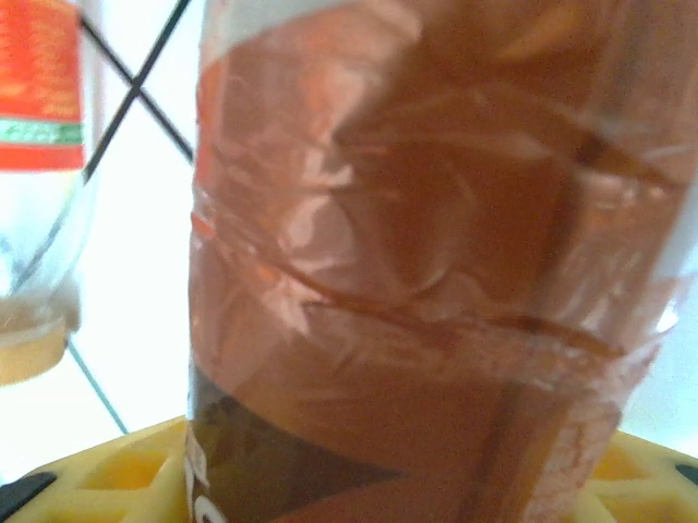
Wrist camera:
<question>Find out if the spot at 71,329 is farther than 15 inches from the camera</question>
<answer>no</answer>
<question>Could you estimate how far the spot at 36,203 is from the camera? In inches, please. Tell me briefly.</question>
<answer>Roughly 6.6 inches.</answer>
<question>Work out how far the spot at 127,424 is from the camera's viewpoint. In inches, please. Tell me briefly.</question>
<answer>6.4 inches.</answer>
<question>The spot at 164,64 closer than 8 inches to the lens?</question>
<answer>yes</answer>
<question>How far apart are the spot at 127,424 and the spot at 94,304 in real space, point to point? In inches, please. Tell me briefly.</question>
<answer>1.9 inches</answer>
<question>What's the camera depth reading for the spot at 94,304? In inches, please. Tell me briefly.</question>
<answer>6.3 inches or so.</answer>
